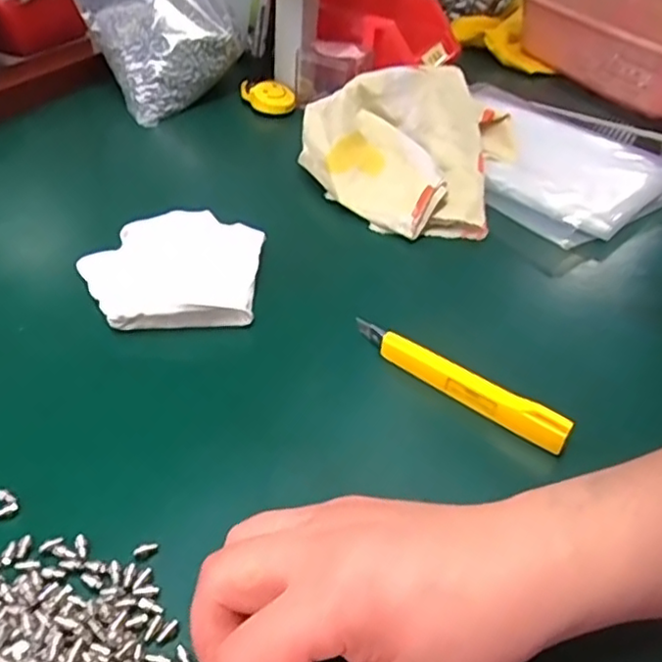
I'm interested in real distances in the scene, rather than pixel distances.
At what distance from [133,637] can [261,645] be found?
0.259 feet

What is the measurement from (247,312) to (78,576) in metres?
0.175

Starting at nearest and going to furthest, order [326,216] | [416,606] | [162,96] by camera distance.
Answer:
[416,606], [326,216], [162,96]

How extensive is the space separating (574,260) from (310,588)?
1.178 ft

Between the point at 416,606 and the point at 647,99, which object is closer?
the point at 416,606

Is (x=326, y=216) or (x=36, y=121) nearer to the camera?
(x=326, y=216)

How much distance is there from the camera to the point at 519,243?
49.1 centimetres

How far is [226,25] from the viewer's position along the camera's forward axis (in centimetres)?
61.0

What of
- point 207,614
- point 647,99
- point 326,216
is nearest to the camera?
point 207,614

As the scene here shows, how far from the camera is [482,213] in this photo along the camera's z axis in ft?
1.590

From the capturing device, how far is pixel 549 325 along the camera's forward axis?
0.441 meters

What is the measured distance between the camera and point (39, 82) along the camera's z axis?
0.690m

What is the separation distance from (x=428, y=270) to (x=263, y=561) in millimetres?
303

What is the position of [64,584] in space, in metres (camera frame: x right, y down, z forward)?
(-0.110, 0.104, 0.264)

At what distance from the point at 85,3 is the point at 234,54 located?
146 millimetres

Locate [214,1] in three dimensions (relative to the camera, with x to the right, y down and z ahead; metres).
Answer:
(-0.107, -0.303, 0.596)

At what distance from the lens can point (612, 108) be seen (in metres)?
0.683

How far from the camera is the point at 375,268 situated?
0.491 metres

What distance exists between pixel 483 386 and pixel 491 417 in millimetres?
17

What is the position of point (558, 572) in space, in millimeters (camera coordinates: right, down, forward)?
(78, 82, 220)

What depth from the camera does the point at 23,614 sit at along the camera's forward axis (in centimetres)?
24.9

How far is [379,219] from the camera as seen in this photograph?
485 mm

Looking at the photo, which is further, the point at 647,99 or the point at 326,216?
the point at 647,99
